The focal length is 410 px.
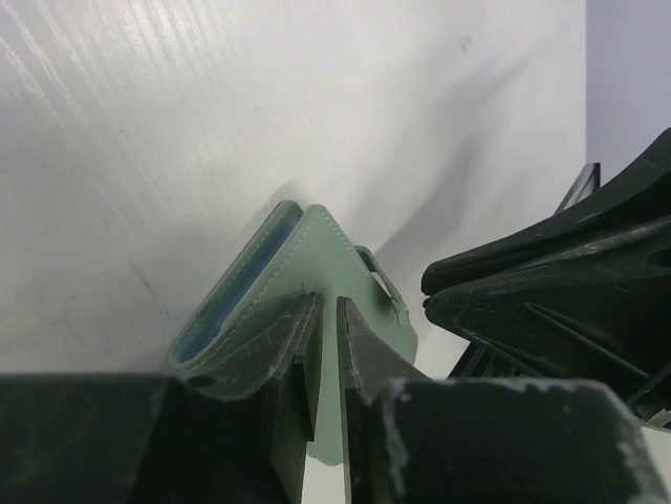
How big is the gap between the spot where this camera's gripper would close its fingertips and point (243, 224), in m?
0.042

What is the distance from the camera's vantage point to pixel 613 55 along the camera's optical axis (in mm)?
465

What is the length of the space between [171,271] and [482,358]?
281mm

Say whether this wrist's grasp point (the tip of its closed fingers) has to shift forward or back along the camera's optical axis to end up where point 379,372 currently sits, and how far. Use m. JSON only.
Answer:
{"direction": "back", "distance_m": 0.071}

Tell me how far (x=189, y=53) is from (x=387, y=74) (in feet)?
0.342

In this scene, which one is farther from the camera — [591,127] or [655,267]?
[591,127]

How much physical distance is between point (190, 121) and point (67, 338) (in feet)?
0.243

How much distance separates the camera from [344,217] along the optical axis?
0.630 ft

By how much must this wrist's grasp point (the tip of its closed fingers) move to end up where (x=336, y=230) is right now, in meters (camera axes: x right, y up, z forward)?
(0.003, 0.026, 0.006)

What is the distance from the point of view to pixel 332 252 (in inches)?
6.19

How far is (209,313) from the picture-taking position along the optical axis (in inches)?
5.54

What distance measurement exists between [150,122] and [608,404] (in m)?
0.130

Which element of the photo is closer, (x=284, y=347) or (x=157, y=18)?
(x=284, y=347)

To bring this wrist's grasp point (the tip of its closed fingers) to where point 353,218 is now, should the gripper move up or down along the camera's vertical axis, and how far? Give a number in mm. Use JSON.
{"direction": "up", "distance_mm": 34}

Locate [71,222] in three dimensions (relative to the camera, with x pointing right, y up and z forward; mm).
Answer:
(-73, 9, 111)

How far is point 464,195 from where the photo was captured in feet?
0.913

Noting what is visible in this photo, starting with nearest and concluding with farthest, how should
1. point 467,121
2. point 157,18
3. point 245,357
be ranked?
point 245,357, point 157,18, point 467,121

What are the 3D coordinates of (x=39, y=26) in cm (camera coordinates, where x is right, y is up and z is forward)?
(-7.4, 5.6, 10.0)

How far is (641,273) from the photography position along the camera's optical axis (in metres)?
0.138

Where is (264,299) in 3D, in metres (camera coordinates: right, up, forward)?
(-0.025, -0.015, 0.138)

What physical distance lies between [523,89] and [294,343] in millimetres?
322

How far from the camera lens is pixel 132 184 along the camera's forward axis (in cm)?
12.1

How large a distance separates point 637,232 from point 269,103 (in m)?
0.141

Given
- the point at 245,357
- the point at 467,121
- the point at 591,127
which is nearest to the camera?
the point at 245,357

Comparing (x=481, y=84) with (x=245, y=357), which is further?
(x=481, y=84)

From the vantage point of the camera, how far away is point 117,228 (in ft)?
0.392

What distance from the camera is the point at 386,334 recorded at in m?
0.186
